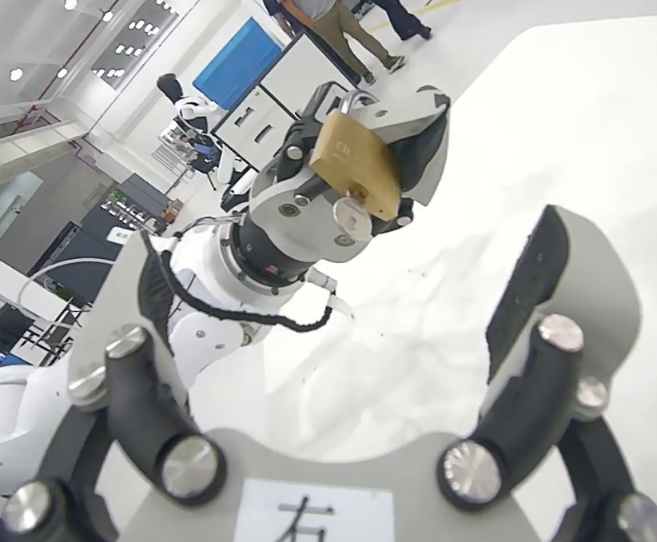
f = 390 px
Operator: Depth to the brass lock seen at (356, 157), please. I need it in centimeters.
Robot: The depth is 16.0 centimeters.
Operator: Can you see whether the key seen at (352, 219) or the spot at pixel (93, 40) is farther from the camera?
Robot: The spot at pixel (93, 40) lies farther out.
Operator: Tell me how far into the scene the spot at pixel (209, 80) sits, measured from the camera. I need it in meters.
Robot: Approximately 1.853 meters.
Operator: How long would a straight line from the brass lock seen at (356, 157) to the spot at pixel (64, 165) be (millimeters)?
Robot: Looks like 6691 millimeters.
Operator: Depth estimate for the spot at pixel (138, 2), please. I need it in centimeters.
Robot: About 506.5 centimeters.
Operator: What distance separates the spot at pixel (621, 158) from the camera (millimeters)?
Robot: Approximately 286 millimeters.
